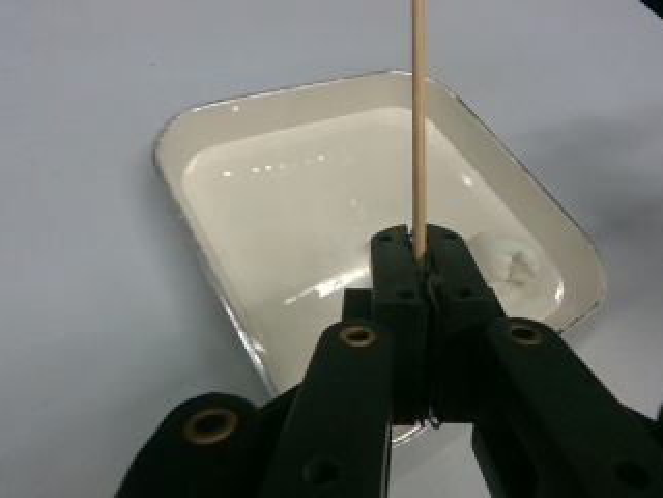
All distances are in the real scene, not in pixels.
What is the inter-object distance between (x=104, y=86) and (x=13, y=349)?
0.407 ft

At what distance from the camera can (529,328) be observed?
0.071 m

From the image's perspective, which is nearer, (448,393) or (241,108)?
(448,393)

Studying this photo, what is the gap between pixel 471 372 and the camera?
75mm

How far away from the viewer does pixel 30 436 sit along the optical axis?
13.1 centimetres

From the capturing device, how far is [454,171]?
22.0cm

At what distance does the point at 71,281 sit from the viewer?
6.21 inches

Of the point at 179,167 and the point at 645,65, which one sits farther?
the point at 645,65

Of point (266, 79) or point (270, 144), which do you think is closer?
point (270, 144)

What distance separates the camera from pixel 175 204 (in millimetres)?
159

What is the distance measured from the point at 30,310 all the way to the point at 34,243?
0.025 m

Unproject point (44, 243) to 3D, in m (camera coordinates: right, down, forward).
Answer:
(-0.099, -0.002, 0.163)

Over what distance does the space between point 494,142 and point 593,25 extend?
242mm

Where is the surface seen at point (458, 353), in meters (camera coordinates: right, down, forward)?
(0.022, 0.018, 0.075)

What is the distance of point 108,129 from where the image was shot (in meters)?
0.197

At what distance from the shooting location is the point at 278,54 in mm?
247

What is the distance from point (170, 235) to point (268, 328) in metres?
0.053

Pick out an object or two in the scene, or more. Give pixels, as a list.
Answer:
- thin wooden skewer (419,115)
